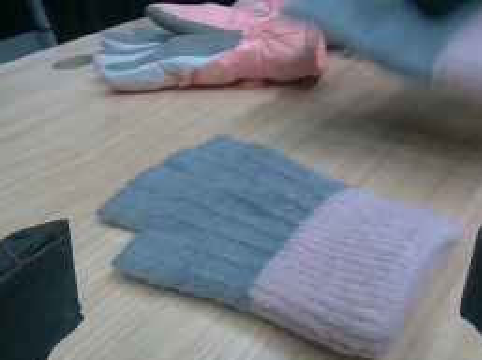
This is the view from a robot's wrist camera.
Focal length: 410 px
- Would the pale pink ribbed cuff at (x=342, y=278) mostly fit inside a crop of the image's left half?
= no
- Which way should the pale pink ribbed cuff be pushed to move it toward the nearest side edge of the photo, left or right?
= right
